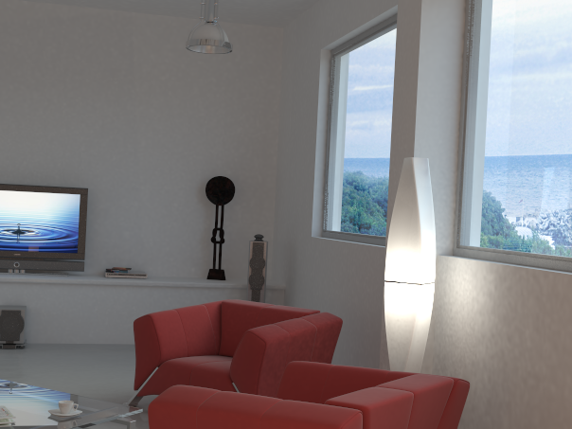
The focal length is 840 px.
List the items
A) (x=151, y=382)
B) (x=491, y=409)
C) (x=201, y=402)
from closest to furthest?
1. (x=201, y=402)
2. (x=491, y=409)
3. (x=151, y=382)

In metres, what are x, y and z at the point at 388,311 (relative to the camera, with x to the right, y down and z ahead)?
(0.60, 0.56, 4.89)

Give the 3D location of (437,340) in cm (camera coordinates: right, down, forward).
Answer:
(95, 80, 532)

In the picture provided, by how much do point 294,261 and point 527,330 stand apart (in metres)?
4.47

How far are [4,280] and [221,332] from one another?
3011mm

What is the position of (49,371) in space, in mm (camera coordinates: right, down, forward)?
(-1966, 1308, 6954)

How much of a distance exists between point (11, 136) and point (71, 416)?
5077 mm

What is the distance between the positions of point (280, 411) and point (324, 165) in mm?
5170

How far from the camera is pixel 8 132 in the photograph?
8.76 meters

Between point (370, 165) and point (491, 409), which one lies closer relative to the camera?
point (491, 409)

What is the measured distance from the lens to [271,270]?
31.2 feet

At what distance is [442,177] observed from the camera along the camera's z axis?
5.37 m

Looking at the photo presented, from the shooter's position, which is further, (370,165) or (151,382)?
(370,165)

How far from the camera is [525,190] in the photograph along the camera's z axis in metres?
4.64

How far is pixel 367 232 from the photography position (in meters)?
6.97

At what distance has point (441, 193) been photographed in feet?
17.6

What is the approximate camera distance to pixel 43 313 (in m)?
8.30

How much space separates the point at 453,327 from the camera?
5.12 meters

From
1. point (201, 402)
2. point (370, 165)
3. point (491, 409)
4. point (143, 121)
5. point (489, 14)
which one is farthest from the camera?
point (143, 121)

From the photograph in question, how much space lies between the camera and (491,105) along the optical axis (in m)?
5.06

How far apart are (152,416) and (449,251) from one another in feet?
8.57

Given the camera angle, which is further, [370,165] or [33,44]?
[33,44]

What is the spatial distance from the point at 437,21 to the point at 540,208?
1.52 meters
